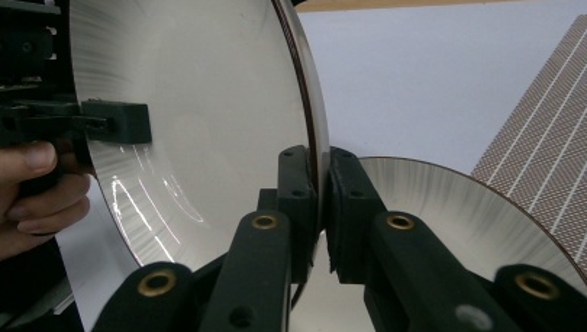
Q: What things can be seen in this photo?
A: Two plates, dark gripper jaws, a person's hand, a white surface and a striped woven mat.
Q: What's the straight distance from the surface at x=103, y=203 over to the surface at x=173, y=313 in mm? Leave out the unit.
A: 342
Q: How far would I have to move to get from the surface at x=529, y=137 to the plate at x=200, y=100 in a straight line in mm? Leave out the unit.
A: 212
Q: The surface at x=529, y=137 — depth in mm? Leave out the unit.
A: 210
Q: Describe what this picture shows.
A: A dark gripper holds a pale, dark-rimmed plate upright by its edge, with another similar plate lying on the white surface below and a hand visible at the left.
Q: Estimate the camera's range to the plate at x=200, y=100. (Unit: mm) Leave out the unit.
A: 165
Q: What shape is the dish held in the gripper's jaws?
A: Round and fairly flat
